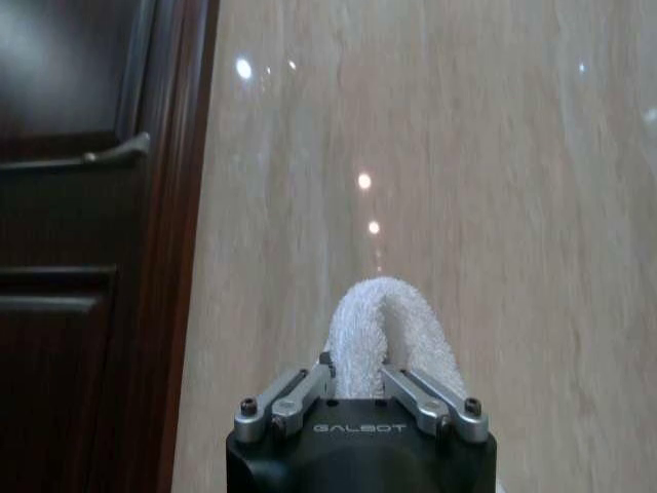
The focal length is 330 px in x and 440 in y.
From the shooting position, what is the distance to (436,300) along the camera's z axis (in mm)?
291
